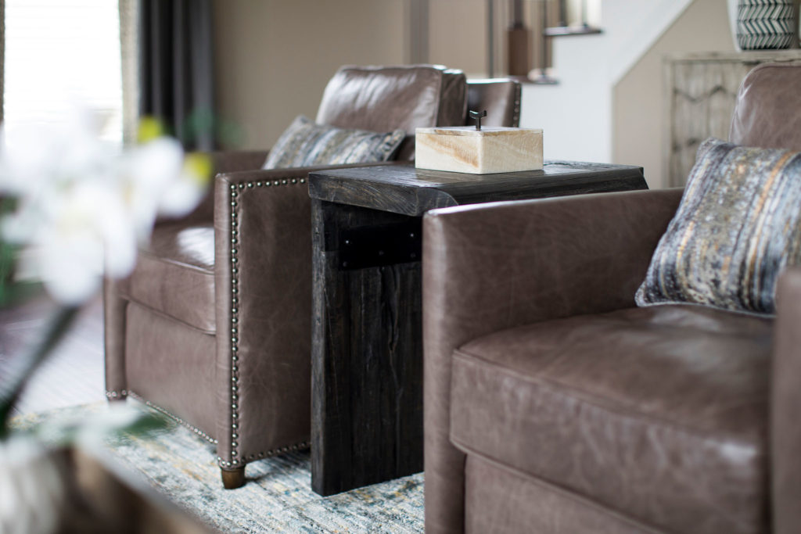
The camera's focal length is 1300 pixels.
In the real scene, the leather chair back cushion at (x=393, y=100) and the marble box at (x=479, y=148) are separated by eighty centimetres, point to point.
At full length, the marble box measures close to thirty-five centimetres.
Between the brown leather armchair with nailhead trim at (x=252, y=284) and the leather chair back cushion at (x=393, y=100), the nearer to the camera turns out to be the brown leather armchair with nailhead trim.
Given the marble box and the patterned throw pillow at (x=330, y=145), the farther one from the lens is the patterned throw pillow.
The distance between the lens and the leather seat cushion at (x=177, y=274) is three hundred eighty-three centimetres.
